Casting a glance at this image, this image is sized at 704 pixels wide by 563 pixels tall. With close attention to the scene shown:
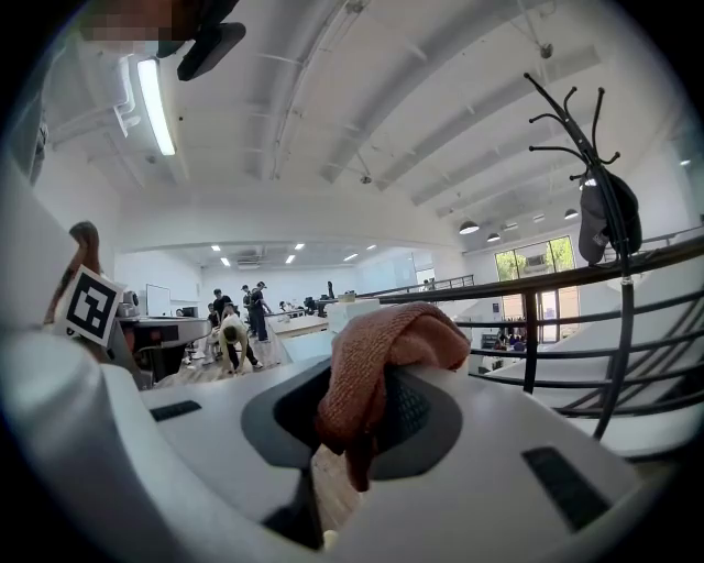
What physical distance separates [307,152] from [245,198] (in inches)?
56.57

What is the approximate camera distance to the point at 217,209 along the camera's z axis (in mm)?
2317

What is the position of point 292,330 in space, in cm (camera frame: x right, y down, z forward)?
(-74.9, 63.8, 184.4)

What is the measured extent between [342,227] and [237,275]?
4567mm

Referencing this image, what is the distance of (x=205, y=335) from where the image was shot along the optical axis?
259.5cm

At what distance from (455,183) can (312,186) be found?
3.679 m

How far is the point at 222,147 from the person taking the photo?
186.8cm

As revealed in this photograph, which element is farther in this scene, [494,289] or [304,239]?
[304,239]

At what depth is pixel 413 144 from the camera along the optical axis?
2843mm

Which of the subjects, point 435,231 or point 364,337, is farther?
point 435,231

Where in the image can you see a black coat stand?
(582, 141)

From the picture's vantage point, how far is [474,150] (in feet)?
8.988

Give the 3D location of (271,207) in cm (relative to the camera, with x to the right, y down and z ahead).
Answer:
(-161.6, -132.4, 286.0)

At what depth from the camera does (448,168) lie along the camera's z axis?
11.429ft

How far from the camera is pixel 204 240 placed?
7.056 ft

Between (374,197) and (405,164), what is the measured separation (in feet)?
3.961

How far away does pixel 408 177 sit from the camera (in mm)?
3851

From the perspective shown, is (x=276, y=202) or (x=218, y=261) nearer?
(x=276, y=202)
